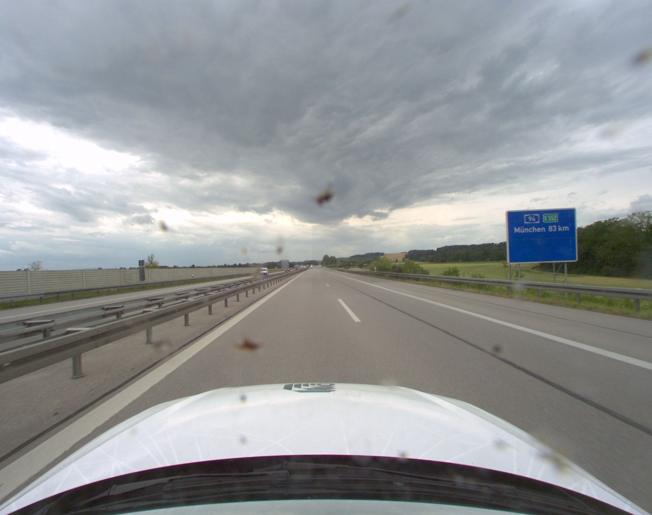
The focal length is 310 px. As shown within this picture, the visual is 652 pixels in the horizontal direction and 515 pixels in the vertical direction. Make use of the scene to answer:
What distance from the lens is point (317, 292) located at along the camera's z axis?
1808cm

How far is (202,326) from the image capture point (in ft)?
26.0

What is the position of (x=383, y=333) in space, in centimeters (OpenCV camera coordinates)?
(124, 165, 699)

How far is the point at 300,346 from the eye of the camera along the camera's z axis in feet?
19.8

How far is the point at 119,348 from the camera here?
5.88m

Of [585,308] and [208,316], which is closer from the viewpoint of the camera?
[208,316]

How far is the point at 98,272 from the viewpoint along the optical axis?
26.9 m

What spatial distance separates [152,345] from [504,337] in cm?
714

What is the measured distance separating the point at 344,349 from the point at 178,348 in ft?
10.2

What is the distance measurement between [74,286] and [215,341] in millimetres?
25464

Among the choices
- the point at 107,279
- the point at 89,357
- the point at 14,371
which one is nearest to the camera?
the point at 14,371

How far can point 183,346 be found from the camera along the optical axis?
590 cm

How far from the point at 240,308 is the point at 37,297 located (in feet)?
55.6

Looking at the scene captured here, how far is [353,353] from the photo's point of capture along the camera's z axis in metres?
5.41

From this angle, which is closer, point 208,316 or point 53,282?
point 208,316

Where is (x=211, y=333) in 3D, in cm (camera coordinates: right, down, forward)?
(-266, 173, 705)

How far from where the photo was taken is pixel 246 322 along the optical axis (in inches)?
333

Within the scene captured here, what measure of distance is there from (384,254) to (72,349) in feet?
155

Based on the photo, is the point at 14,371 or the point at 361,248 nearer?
the point at 14,371

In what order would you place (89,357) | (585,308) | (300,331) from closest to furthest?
(89,357) → (300,331) → (585,308)

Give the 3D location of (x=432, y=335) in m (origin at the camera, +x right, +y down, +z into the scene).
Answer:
(2.24, 1.65, 6.82)

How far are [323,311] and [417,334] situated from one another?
408 centimetres

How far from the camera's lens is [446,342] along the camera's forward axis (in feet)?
20.3
